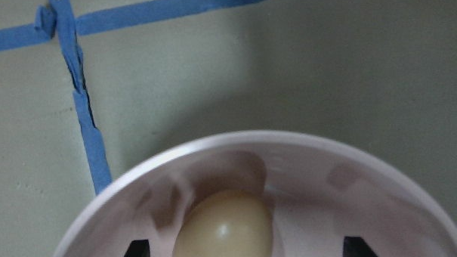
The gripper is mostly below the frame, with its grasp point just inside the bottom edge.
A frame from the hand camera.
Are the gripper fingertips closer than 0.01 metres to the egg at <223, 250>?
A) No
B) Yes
A
